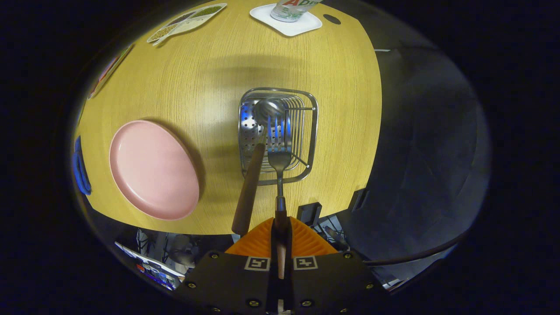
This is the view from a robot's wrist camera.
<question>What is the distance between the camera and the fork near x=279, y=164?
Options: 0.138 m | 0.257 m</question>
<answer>0.138 m</answer>
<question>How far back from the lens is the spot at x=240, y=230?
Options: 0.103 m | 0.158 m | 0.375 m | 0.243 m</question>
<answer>0.103 m</answer>
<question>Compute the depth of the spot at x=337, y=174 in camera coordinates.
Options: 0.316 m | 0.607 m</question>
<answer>0.316 m</answer>
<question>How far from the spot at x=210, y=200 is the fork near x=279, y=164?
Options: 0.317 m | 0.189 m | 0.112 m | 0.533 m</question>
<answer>0.189 m</answer>
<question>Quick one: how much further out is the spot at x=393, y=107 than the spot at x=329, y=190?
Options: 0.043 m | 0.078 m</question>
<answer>0.078 m</answer>
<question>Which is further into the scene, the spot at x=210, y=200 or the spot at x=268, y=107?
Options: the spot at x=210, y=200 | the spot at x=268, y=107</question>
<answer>the spot at x=210, y=200</answer>
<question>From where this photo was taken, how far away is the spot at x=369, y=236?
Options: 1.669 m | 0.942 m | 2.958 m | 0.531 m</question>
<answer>0.531 m</answer>
